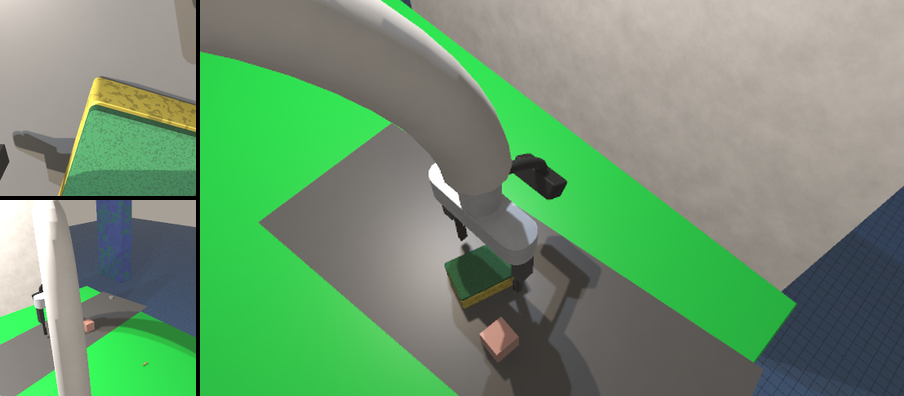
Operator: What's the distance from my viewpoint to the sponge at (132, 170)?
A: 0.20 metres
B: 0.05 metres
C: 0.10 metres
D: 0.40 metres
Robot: C
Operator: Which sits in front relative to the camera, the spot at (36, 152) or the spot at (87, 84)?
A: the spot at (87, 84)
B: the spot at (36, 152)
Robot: A
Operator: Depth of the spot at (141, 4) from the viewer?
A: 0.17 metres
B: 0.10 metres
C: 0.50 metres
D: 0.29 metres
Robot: B
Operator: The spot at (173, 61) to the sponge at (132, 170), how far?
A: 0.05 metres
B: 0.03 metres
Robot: A
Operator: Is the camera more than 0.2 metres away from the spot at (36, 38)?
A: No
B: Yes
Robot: A
